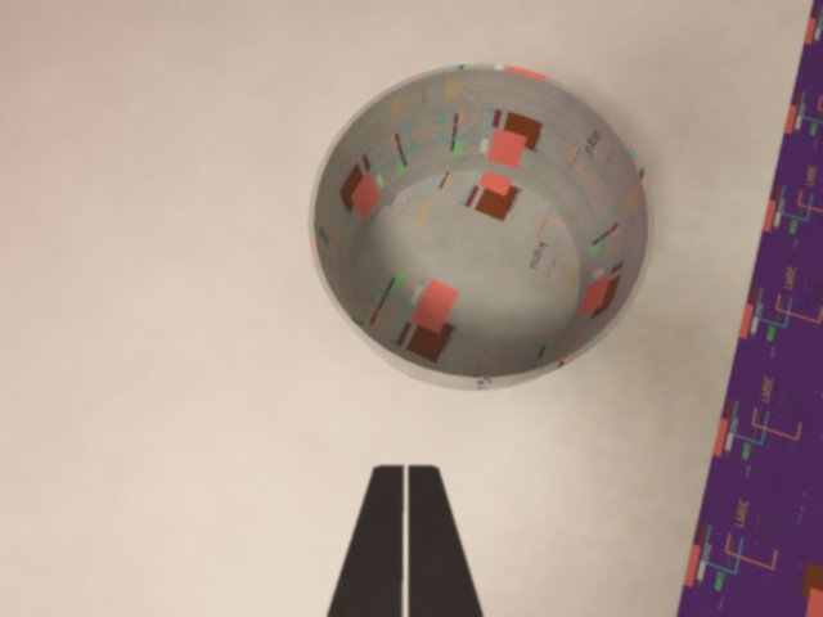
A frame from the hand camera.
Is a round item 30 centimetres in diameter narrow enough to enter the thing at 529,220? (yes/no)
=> no
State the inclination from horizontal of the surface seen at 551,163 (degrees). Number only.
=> 83
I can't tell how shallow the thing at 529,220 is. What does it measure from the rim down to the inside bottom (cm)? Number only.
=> 10
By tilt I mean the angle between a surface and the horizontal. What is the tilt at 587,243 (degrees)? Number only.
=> 79
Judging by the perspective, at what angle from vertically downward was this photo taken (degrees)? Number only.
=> 14
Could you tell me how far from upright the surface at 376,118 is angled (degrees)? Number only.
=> 1
